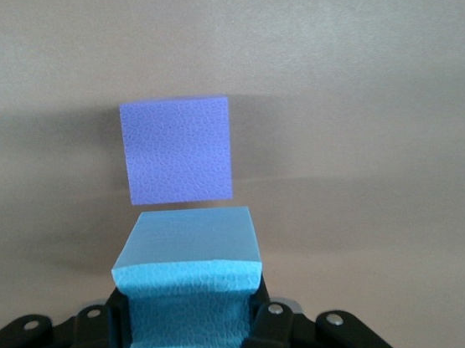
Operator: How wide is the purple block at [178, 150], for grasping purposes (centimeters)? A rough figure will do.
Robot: 6 centimeters
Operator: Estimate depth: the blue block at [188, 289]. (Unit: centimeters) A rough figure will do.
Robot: 13 centimeters
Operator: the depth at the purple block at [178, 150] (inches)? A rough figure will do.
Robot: 7 inches
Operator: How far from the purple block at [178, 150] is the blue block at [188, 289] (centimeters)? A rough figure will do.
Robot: 8 centimeters
